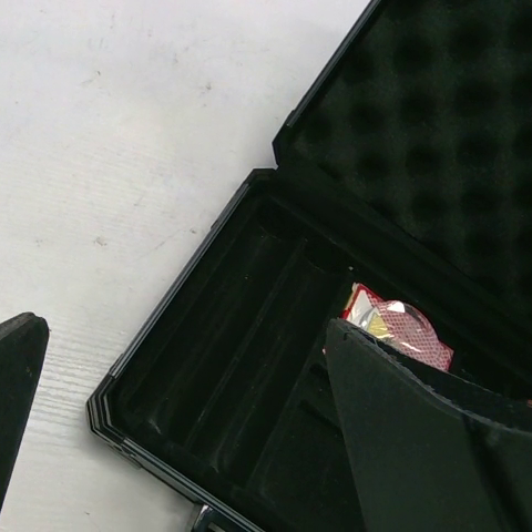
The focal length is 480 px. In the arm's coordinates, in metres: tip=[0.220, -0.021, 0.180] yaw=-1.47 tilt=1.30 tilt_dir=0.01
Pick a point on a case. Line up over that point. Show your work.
Case: pixel (471, 177)
Where the gripper would land: (121, 391)
Error right in the image ≈ 0.225 m
Error up in the image ≈ 0.150 m
Image right, in the arm's axes = (cos(yaw), sin(yaw)) = (cos(-1.47), sin(-1.47)) = (0.101, -0.995)
Image up, in the arm's axes = (-sin(yaw), cos(yaw)) = (0.995, 0.101)
Move = error right × image right + error up × image up = 0.225 × (0.101, -0.995) + 0.150 × (0.995, 0.101) = (0.172, -0.209) m
Goal = tip + move = (0.220, -0.021) + (0.172, -0.209) = (0.392, -0.230) m
Distance to move = √(0.172² + (-0.209)²) = 0.271 m
Already lined up (within 0.02 m)? 0.271 ≥ 0.02, so no
